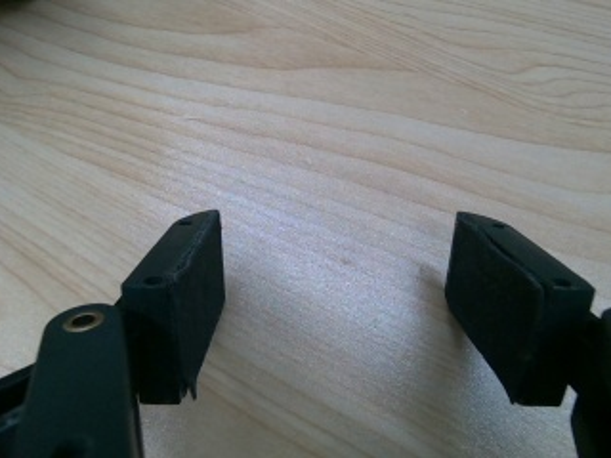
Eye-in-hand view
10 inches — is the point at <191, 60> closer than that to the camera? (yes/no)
Yes.
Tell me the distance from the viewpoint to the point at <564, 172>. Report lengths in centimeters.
12.6 centimeters.
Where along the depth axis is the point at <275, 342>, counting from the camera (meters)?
0.100 meters.
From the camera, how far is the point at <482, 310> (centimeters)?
8.0 centimeters.
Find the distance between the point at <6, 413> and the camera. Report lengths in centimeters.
6.0 centimeters.
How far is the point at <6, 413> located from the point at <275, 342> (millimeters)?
55 millimeters.
